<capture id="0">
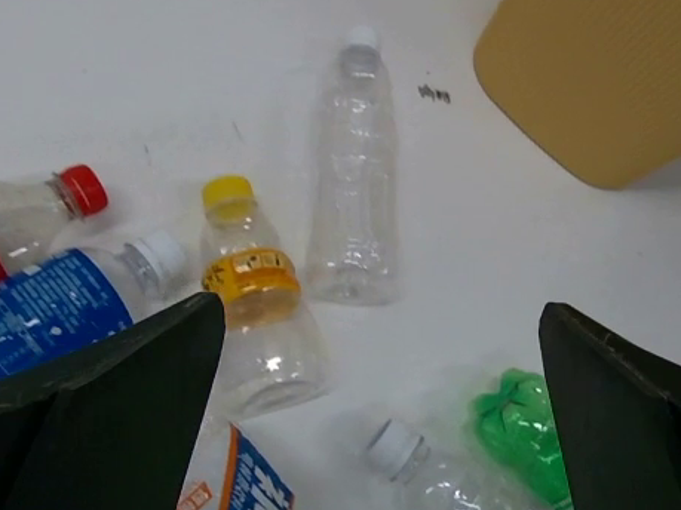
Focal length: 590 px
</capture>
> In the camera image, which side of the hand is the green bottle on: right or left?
right
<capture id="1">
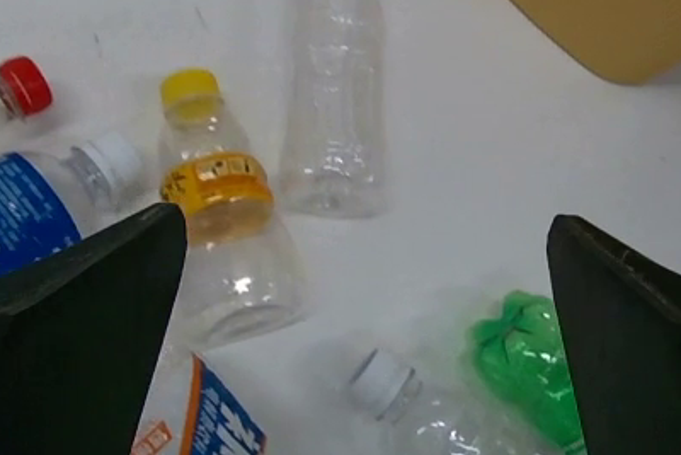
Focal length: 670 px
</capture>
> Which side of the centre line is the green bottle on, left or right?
right
